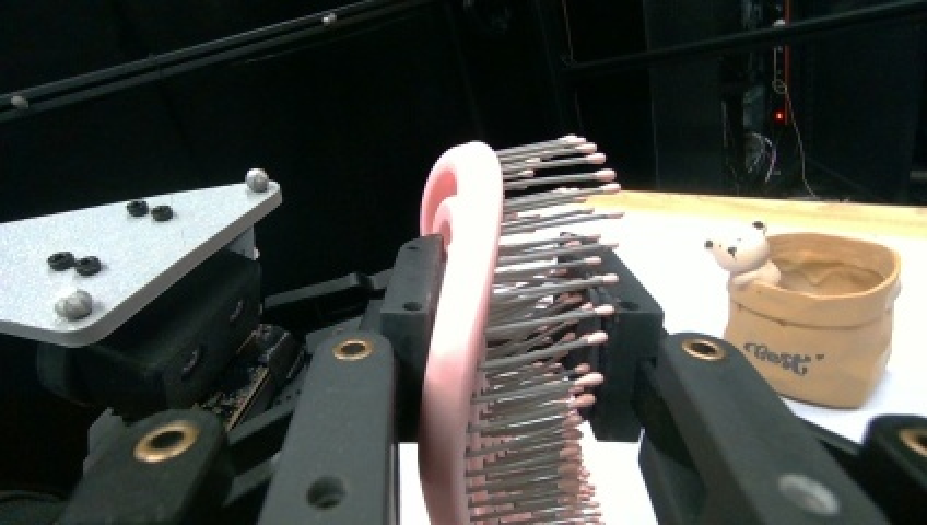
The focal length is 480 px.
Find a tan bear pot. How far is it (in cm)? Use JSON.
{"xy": [810, 324], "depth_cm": 24.1}
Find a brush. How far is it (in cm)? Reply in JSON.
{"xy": [506, 399], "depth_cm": 8.4}
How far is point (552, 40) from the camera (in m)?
1.422
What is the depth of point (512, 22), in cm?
144.6
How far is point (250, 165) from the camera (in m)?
1.087
